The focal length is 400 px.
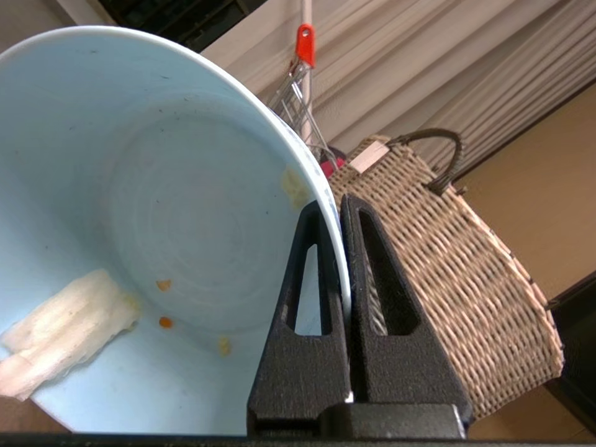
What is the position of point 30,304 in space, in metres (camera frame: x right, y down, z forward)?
(-0.105, 0.032, 0.157)

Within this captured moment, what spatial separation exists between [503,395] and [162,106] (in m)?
0.521

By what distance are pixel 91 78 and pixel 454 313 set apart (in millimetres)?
460

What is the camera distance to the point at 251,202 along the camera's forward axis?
167mm

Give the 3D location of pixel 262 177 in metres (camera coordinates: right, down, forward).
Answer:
(-0.014, -0.018, 0.158)

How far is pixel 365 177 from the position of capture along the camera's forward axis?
1.865 ft

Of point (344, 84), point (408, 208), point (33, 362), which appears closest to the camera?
point (33, 362)

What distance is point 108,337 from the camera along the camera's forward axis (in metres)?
0.171

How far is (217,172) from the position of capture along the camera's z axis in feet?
0.538

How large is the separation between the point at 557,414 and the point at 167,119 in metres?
0.807

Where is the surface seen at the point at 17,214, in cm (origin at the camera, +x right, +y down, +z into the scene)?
(-10.6, -0.3, 15.0)

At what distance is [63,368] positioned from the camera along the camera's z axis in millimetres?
154

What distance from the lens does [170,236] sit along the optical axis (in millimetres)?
181

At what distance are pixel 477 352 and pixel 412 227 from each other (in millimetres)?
169

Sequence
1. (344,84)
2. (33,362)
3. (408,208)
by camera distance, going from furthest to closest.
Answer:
(344,84) > (408,208) > (33,362)

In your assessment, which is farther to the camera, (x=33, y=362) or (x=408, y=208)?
(x=408, y=208)

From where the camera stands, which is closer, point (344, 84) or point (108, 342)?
point (108, 342)

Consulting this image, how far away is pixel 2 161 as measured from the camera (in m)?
0.137

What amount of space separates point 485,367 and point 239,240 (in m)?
0.433

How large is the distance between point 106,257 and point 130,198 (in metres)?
0.030

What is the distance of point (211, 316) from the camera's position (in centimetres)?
19.2

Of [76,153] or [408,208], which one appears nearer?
[76,153]

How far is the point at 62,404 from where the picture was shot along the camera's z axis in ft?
0.493
